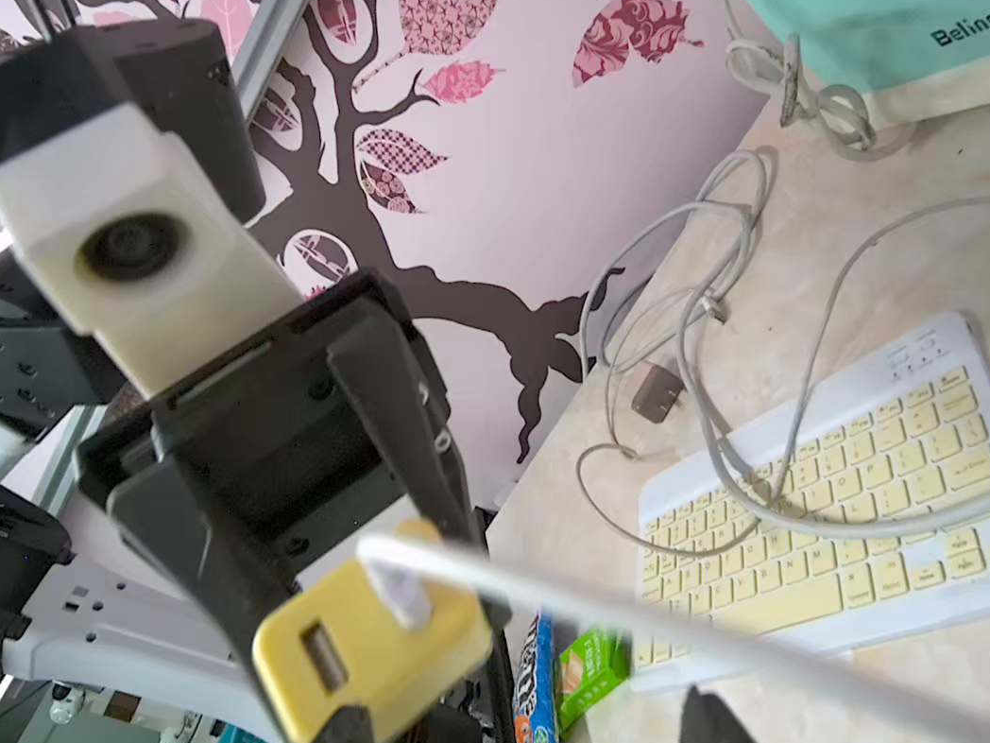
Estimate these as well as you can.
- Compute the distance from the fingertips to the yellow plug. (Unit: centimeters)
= 4.2
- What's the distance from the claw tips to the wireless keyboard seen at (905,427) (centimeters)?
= 31.3
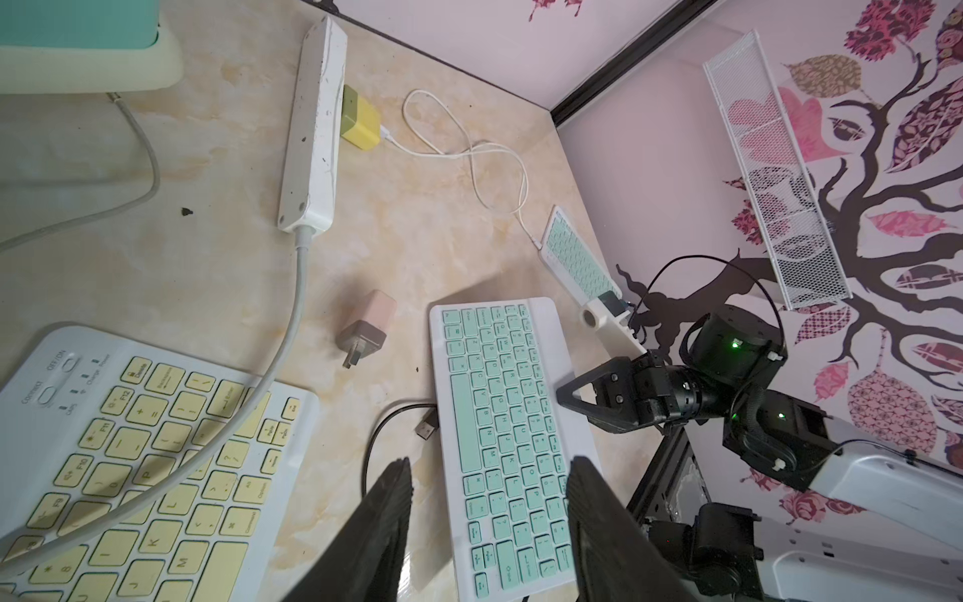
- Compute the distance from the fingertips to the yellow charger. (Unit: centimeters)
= 35.1
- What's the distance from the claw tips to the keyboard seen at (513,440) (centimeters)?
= 24.5
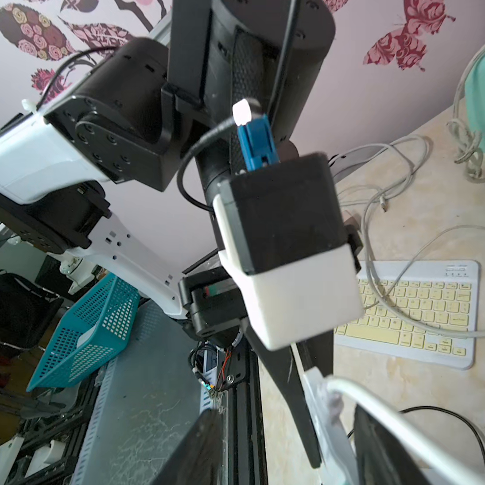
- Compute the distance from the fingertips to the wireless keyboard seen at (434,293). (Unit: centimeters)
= 40.8
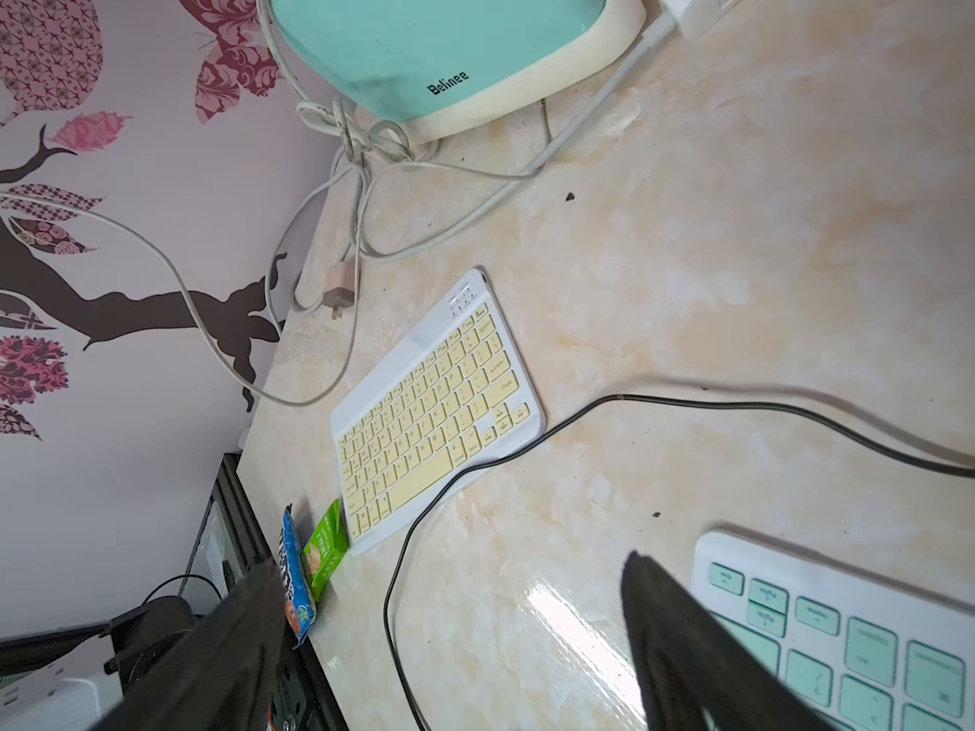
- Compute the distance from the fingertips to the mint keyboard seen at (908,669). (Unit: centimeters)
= 20.0
